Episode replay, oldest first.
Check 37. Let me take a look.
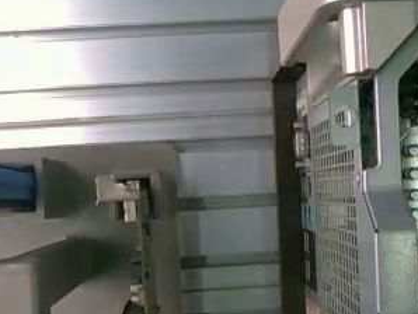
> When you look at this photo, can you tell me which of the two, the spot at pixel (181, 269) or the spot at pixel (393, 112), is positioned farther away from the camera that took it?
The spot at pixel (181, 269) is the more distant one.
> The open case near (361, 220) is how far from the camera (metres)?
0.228 m, roughly.
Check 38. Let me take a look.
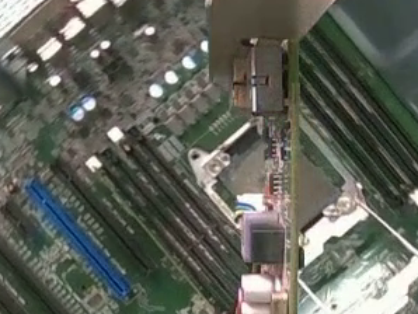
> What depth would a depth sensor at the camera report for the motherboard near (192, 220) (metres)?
Maybe 0.340 m.
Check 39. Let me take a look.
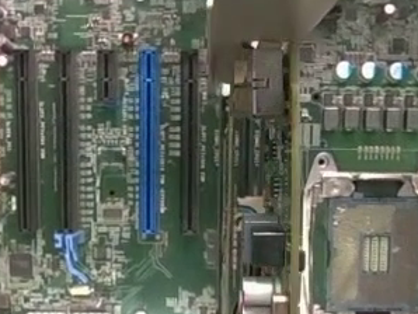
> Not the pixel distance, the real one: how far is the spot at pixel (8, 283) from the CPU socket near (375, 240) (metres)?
They're about 0.191 m apart.
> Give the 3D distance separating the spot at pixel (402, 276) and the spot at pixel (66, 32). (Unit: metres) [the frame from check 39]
~0.210 m
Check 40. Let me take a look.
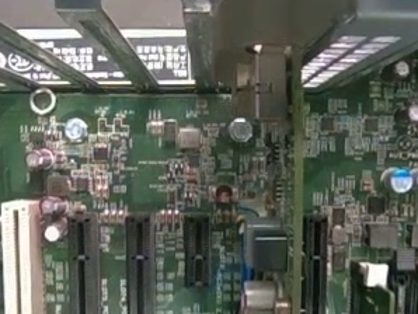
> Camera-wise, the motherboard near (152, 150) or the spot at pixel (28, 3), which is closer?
The spot at pixel (28, 3) is closest.
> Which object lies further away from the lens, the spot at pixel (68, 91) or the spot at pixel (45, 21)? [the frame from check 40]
My answer is the spot at pixel (68, 91).
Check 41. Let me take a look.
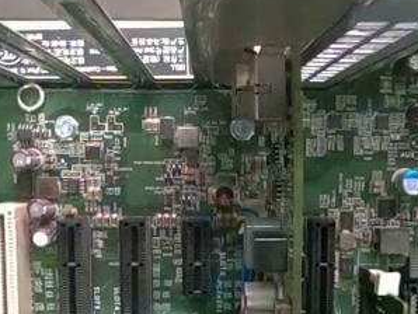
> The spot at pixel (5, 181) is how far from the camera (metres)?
The spot at pixel (5, 181) sits about 0.185 m away.
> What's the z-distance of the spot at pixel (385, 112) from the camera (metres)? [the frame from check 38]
The camera is 0.343 m from the spot at pixel (385, 112).
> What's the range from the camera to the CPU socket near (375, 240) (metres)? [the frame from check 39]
Maybe 0.279 m.
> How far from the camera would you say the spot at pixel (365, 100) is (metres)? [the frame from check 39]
Close to 0.279 m.
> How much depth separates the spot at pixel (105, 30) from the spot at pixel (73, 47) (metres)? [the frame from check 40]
Close to 0.021 m.
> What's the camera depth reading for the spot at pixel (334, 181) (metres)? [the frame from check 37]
Depth: 0.275 m.
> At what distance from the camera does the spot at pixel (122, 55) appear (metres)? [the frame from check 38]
It's 0.348 m away.
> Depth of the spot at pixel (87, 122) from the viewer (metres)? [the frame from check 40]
About 0.198 m from the camera.
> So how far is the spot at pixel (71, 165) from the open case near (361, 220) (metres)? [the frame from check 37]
roughly 0.212 m
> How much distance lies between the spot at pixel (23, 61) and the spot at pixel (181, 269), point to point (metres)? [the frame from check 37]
~0.177 m
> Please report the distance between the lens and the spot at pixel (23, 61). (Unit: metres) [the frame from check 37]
About 0.382 m.
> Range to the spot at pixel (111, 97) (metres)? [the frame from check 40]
Estimated at 0.199 m.
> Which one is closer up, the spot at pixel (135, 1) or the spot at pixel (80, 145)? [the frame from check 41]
Pretty sure it's the spot at pixel (135, 1).
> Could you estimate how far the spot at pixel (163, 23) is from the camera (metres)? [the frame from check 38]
The spot at pixel (163, 23) sits about 0.350 m away.
